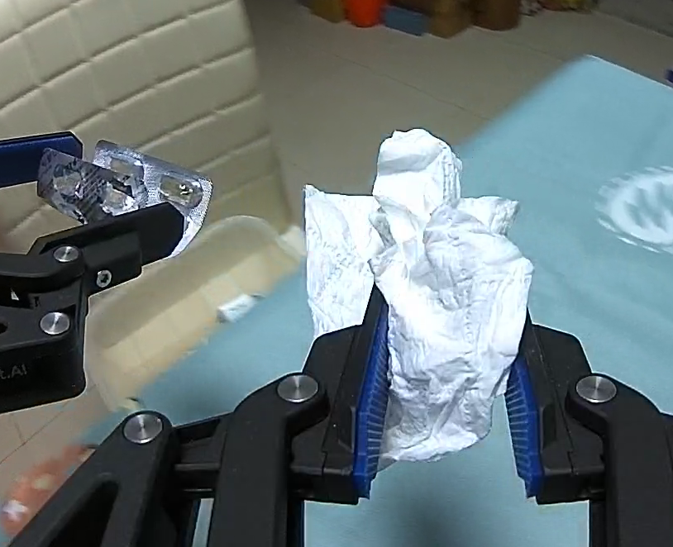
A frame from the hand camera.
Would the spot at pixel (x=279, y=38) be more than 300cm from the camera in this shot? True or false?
False.

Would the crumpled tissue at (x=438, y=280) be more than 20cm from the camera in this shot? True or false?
False.

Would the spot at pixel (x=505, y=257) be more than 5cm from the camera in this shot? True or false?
True.

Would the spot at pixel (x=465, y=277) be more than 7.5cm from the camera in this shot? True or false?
True.

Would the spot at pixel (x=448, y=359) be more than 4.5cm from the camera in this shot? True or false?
True.

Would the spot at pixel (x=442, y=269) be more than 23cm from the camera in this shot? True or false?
False.

